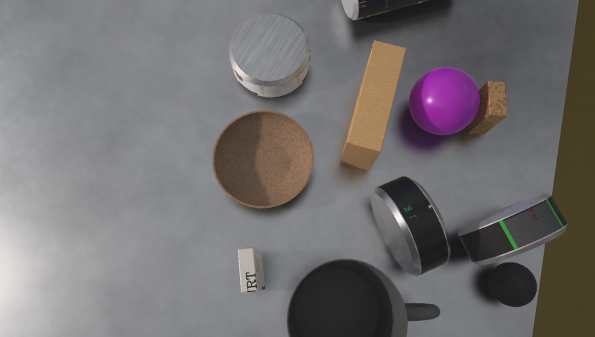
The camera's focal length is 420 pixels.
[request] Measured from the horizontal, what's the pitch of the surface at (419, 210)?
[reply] 10 deg
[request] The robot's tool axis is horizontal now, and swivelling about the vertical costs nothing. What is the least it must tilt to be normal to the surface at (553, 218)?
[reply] 64 deg
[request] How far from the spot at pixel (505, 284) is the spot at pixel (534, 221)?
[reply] 0.070 meters
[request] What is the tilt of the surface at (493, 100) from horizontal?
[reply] 1 deg
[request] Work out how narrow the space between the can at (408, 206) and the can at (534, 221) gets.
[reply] 0.022 meters
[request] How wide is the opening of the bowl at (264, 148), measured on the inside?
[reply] 0.096 meters
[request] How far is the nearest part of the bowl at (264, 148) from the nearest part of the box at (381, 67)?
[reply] 0.028 meters
